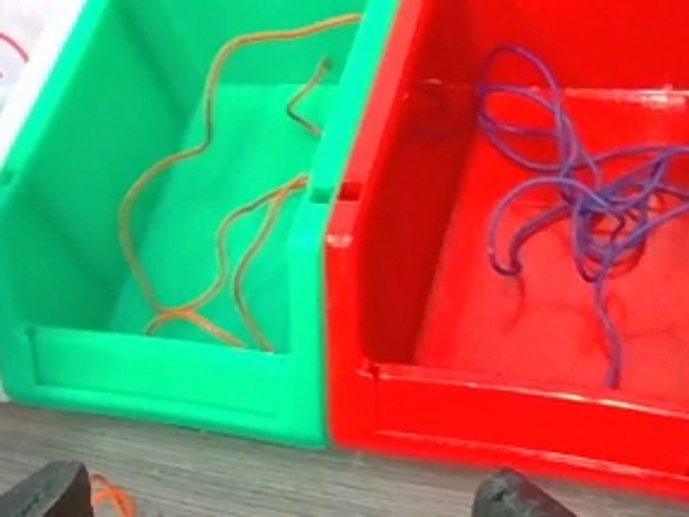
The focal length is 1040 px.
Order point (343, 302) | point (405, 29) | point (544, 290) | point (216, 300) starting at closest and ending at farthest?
point (343, 302) → point (405, 29) → point (544, 290) → point (216, 300)

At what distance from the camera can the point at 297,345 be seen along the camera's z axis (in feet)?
1.004

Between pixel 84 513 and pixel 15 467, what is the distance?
247mm

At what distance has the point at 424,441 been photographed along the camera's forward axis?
0.987 feet

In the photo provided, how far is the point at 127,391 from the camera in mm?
334

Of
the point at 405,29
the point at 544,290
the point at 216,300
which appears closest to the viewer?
the point at 405,29

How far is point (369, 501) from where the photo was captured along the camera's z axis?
0.330 meters

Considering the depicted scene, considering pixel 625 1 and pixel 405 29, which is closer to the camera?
pixel 405 29

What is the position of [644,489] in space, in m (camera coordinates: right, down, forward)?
(0.082, 0.064, 0.283)

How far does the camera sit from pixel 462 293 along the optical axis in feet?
1.195

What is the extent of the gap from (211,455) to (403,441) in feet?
0.270

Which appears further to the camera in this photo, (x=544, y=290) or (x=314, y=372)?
(x=544, y=290)

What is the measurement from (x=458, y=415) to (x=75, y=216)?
16.0cm

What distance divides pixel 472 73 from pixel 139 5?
0.423ft

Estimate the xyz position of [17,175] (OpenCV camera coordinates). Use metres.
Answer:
(-0.108, -0.027, 0.342)

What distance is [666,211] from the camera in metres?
0.359

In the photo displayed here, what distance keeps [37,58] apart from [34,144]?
0.043 meters

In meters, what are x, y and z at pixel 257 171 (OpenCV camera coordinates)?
(-0.035, -0.034, 0.420)

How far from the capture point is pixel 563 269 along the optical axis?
1.179ft

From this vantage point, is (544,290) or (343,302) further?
(544,290)

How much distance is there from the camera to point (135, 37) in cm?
40.3

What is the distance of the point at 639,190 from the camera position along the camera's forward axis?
1.197ft

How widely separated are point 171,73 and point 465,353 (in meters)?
0.172
